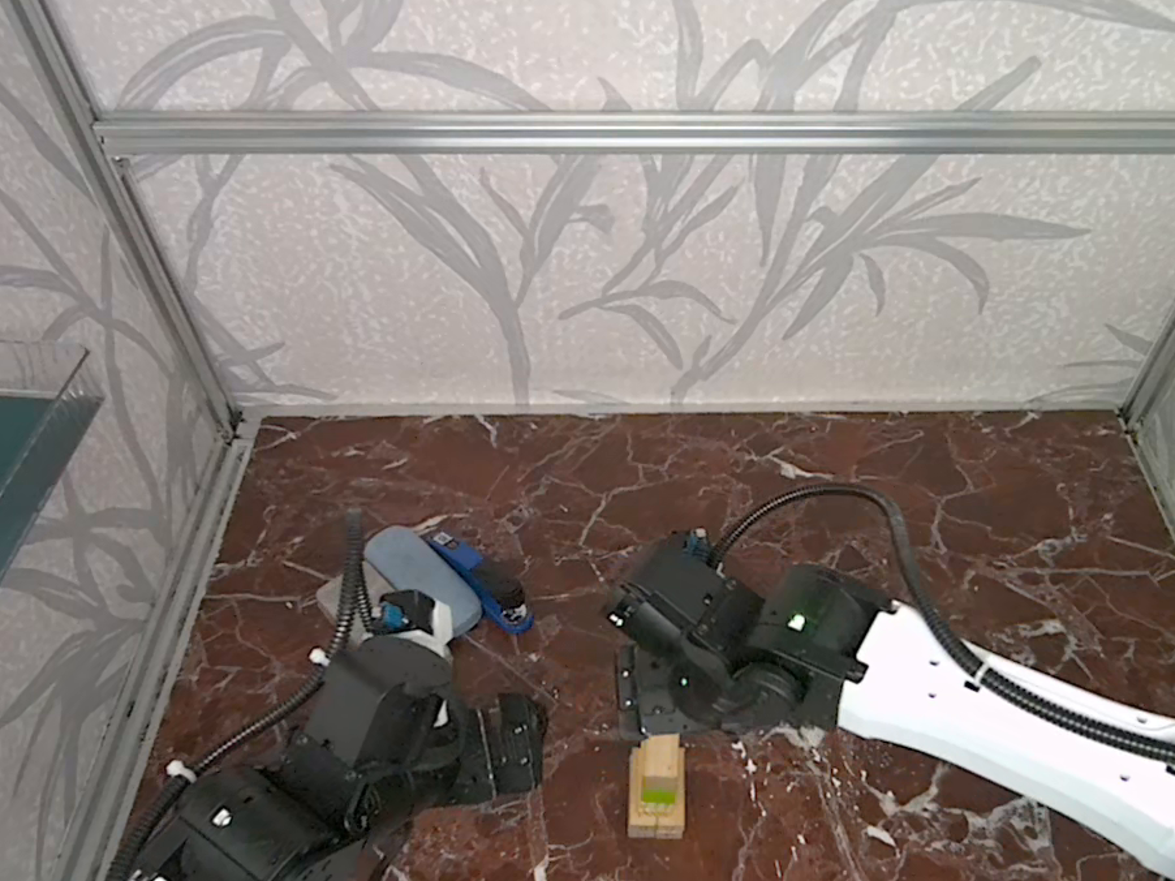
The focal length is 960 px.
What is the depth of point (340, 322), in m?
1.176
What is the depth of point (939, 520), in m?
1.136
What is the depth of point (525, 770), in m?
0.648
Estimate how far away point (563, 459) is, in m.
1.199
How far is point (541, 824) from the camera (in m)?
0.901
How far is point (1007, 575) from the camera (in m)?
1.085
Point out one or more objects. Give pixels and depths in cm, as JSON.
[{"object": "blue black tool", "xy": [500, 596], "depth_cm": 101.2}]
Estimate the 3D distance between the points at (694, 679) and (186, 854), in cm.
30.6
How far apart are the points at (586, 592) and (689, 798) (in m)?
0.267
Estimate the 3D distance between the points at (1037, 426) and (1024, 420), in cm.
1.8
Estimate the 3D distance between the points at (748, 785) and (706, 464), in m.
0.416
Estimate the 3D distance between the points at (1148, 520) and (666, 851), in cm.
70.2
